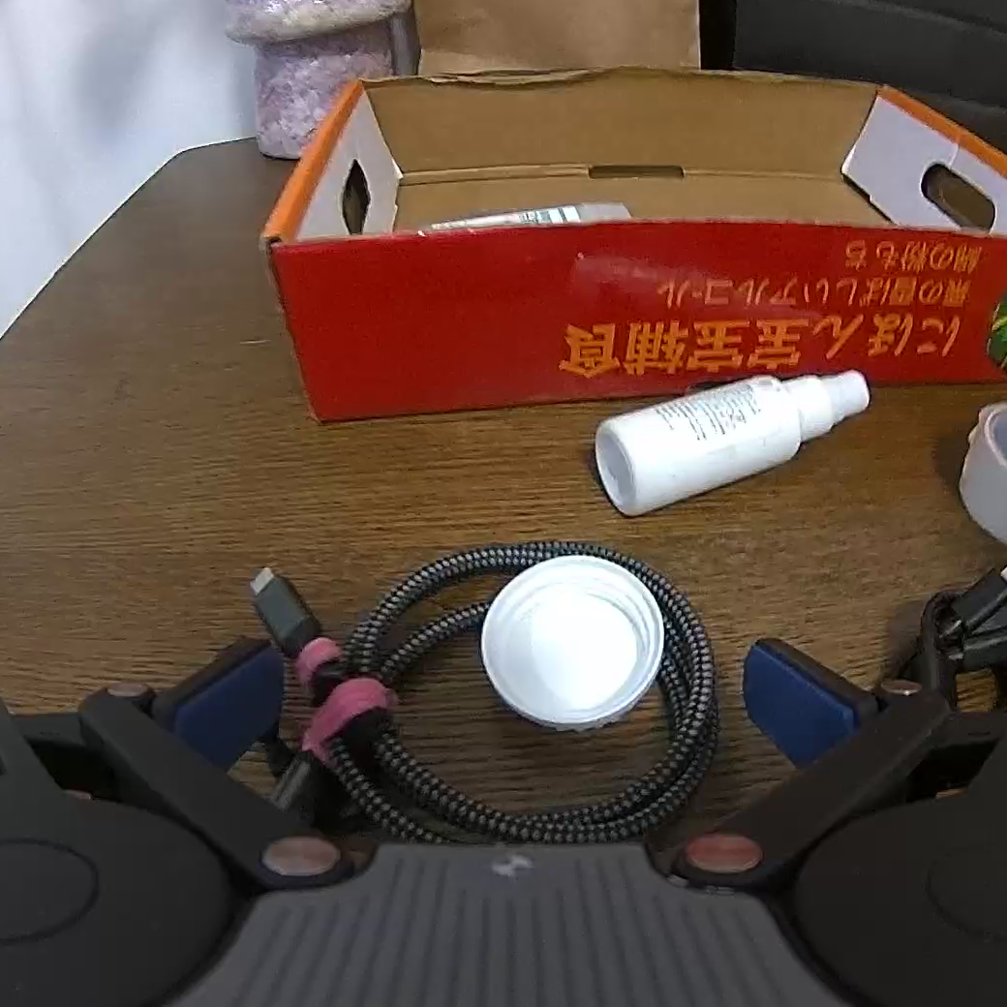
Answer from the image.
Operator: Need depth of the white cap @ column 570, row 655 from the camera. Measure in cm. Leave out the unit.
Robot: 15.7
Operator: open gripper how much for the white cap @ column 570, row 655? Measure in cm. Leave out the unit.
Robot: 4.1
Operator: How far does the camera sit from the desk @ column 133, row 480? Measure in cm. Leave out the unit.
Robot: 22.9
